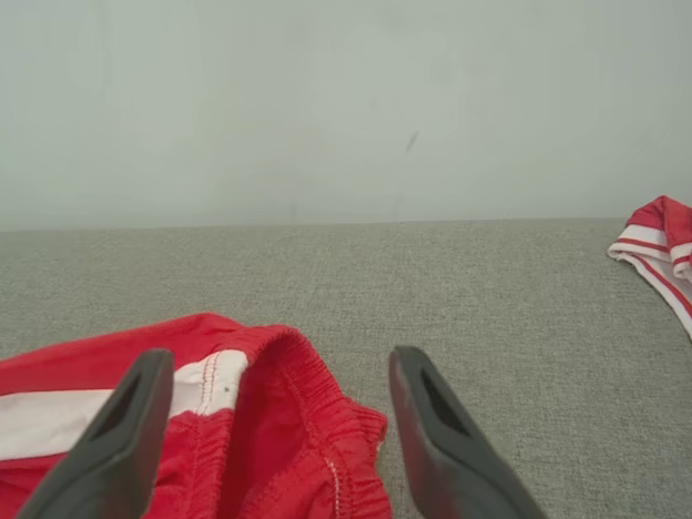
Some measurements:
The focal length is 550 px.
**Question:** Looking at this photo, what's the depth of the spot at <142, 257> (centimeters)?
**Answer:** About 30.3 centimeters

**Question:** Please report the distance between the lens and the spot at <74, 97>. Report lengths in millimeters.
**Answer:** About 473 millimeters

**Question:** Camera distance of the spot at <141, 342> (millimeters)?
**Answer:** About 197 millimeters

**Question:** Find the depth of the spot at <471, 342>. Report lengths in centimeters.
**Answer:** About 23.6 centimeters

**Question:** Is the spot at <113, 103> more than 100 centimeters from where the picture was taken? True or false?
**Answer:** False

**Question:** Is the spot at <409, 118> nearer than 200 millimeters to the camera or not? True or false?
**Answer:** False

